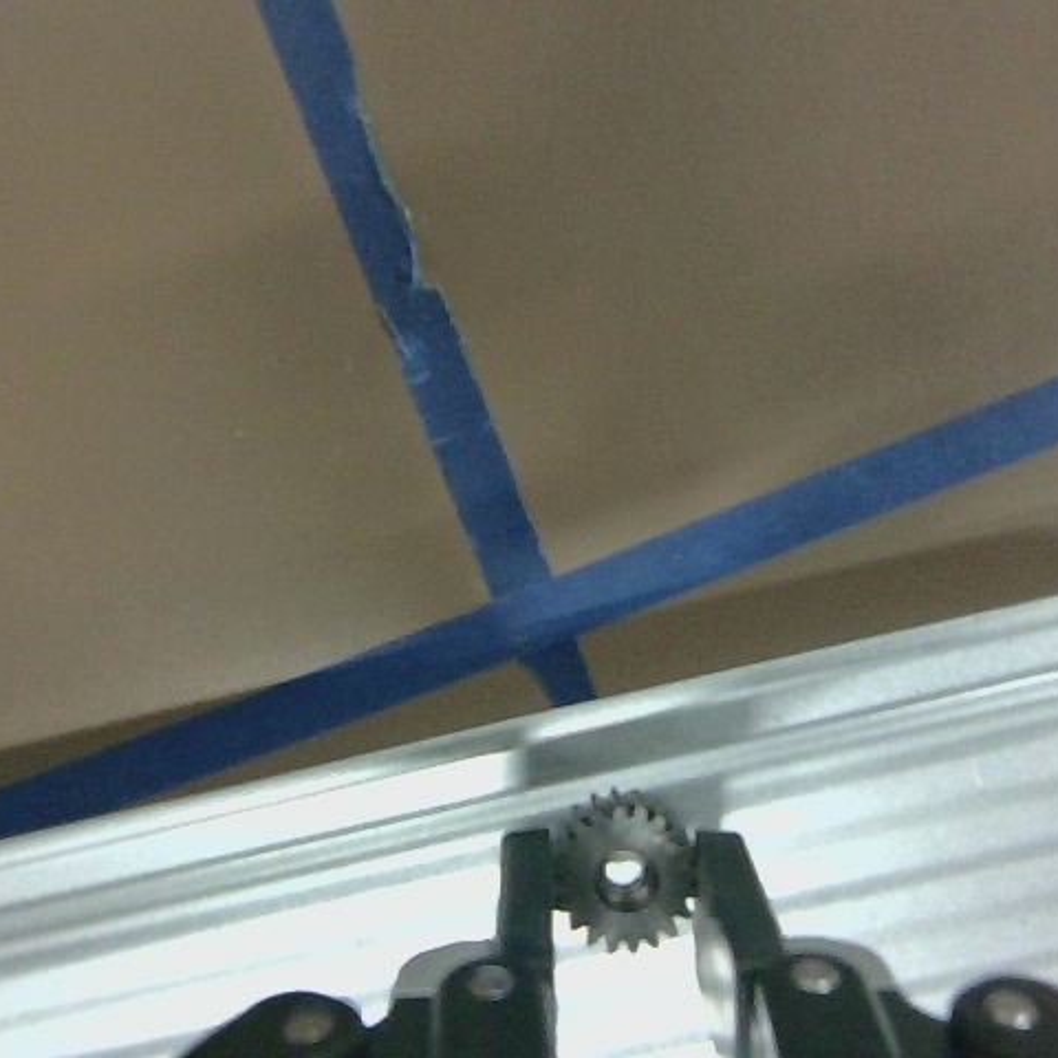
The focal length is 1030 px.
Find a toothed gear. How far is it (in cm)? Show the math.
Pixel: (622, 858)
Endpoints: (625, 794), (625, 946)
Span in the image = 946 - 794 = 152 px
Real span ≈ 2.2 cm
Distance = focal length × real span / span in the image = 1030 × 2.2 / 152 = 14.9 cm
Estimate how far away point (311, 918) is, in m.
0.165
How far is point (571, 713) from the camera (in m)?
0.153
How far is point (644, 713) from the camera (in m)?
0.153
